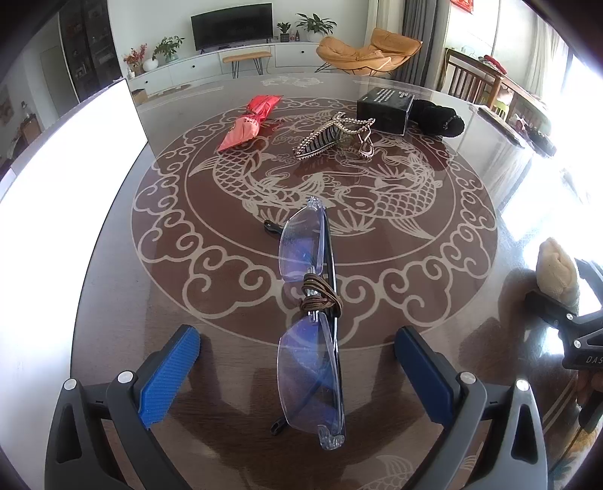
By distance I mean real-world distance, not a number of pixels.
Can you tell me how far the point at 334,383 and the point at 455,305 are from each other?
0.100 m

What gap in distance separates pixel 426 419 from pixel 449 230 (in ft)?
0.448

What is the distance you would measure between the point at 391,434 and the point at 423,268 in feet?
0.338

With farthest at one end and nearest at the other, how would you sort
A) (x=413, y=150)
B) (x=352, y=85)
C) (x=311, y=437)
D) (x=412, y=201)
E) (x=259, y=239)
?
(x=352, y=85) > (x=413, y=150) > (x=412, y=201) > (x=259, y=239) > (x=311, y=437)

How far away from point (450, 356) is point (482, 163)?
0.274 meters

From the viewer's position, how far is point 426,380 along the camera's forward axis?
71 millimetres

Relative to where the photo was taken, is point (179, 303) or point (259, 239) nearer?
point (179, 303)

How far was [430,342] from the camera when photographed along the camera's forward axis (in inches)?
4.37

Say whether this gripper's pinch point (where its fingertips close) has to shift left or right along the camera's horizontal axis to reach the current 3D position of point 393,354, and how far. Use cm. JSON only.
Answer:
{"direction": "right", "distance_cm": 5.2}

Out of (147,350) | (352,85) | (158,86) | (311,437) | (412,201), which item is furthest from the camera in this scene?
(158,86)

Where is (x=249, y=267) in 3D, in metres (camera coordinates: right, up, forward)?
(-0.027, -0.003, 0.136)

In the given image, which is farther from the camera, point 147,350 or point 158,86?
point 158,86

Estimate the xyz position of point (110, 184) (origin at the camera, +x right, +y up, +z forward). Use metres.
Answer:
(-0.184, 0.077, 0.167)

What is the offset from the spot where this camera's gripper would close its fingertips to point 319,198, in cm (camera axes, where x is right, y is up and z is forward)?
(1.8, 8.2, 3.6)

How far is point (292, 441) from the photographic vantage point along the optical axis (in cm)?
8.7

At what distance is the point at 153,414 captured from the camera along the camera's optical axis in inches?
2.22

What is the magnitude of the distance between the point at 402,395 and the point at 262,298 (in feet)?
0.307

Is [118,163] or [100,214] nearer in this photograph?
[100,214]

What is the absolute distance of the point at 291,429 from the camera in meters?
0.090

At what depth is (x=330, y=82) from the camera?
34.1 centimetres

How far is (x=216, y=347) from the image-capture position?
112 mm

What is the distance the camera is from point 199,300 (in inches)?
4.93

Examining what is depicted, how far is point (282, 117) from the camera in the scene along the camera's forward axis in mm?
244

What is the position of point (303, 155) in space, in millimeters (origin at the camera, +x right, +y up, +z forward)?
(7, 91, 184)

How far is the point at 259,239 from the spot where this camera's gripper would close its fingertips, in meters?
0.056

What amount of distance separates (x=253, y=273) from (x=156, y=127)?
1.000 ft

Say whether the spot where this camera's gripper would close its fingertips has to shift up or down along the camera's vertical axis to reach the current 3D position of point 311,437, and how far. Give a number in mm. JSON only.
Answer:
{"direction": "down", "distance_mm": 50}
